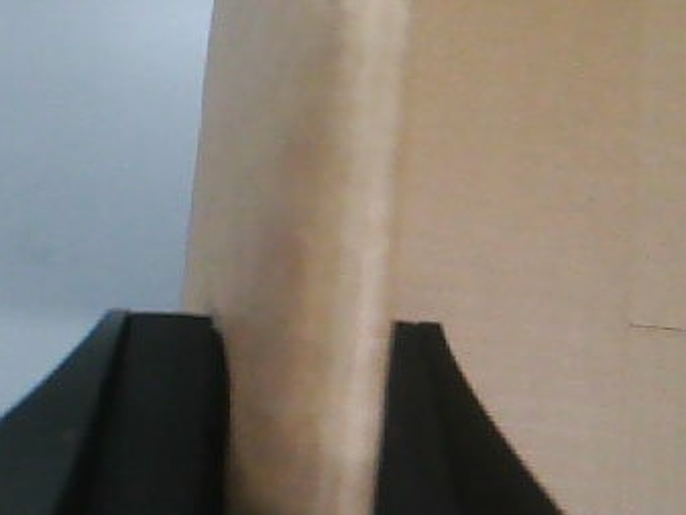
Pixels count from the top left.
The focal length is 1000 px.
Calculate the distance from the spot at <564, 351> to the spot at <652, 479>. [cm] Use a full sentence.
The vector from the spot at <564, 351> to the spot at <652, 479> has a length of 4.7 cm.
Which of the two, the spot at <564, 351> or the spot at <233, 186>, is further from the camera? Use a full sentence.
Of the spot at <564, 351> and the spot at <233, 186>, the more distant from the viewpoint is the spot at <564, 351>.
How far does the spot at <461, 294> lie from the point of view of this shot (cm)? Use a full sentence.
From the lens, the spot at <461, 294> is about 34.5 cm away.
Estimate how far from the lens the spot at <652, 479> is. [cm] Use a full sentence.
Looking through the camera, the spot at <652, 479> is about 34.5 cm away.
Of the two, the spot at <381, 363> and the spot at <153, 334>, which one is farther back? Use a full sentence.
Measured from the camera, the farther of the spot at <381, 363> and the spot at <153, 334> is the spot at <153, 334>.
